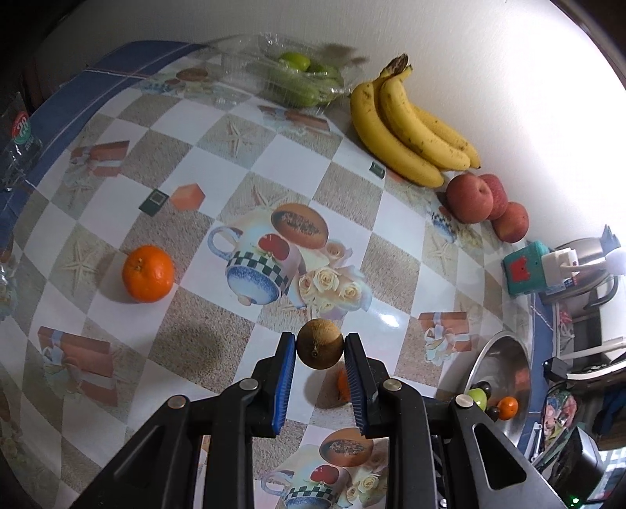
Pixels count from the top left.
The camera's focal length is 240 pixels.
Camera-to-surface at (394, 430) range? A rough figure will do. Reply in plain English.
Its depth is about 0.06 meters.
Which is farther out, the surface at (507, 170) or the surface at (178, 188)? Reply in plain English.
The surface at (507, 170), by depth.
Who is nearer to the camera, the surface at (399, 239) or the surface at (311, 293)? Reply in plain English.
The surface at (311, 293) is closest.
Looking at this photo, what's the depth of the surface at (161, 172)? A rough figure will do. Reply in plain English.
Somewhere near 0.17 meters.
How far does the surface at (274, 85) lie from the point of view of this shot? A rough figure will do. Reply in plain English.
Maybe 0.23 meters.
